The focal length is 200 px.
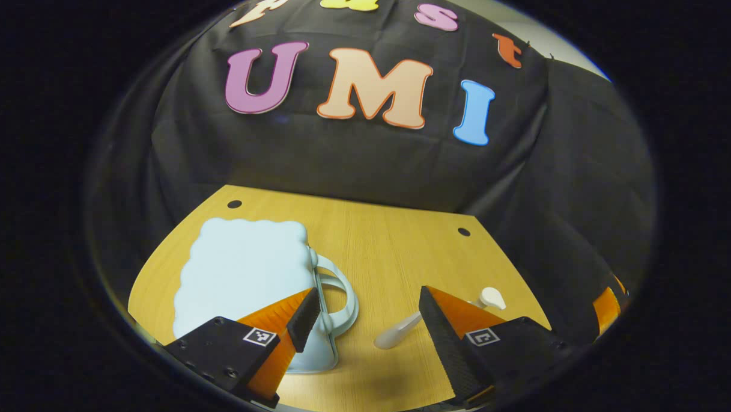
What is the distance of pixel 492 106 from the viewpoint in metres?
0.528

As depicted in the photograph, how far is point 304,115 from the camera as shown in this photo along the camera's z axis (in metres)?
0.511

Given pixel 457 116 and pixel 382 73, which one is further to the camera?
pixel 457 116

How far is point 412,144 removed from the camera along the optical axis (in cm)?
60.1

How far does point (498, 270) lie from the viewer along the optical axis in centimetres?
48.3

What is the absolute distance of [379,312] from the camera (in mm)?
335

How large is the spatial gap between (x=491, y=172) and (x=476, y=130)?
21.5cm

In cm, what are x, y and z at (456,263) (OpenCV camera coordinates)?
(27.0, 19.2, 50.2)

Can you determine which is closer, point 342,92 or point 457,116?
point 342,92

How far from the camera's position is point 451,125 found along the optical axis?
56.8 cm

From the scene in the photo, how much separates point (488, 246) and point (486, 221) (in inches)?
6.52

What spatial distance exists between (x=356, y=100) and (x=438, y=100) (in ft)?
0.899

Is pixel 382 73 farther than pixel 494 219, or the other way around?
pixel 494 219

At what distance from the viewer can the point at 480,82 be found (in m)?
0.479

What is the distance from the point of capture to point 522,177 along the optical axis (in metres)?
0.622

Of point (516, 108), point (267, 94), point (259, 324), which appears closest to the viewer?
point (259, 324)

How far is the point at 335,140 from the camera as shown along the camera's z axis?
0.575 metres

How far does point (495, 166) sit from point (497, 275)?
1.627ft

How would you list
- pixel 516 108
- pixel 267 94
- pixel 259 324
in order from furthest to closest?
pixel 516 108
pixel 267 94
pixel 259 324

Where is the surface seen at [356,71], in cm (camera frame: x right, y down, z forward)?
(-3.1, -46.1, 44.5)

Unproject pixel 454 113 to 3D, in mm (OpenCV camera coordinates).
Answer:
(305, -367, 544)

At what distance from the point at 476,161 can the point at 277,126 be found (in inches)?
28.78

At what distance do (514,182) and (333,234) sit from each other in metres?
0.776
